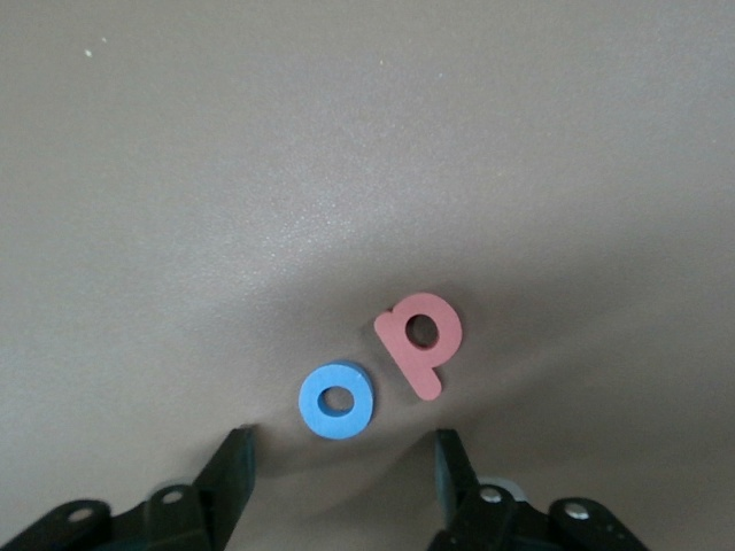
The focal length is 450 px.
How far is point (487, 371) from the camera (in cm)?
15.3
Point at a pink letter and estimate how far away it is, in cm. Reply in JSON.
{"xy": [417, 362], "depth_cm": 14.7}
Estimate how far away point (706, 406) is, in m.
0.15
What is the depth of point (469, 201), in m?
0.15
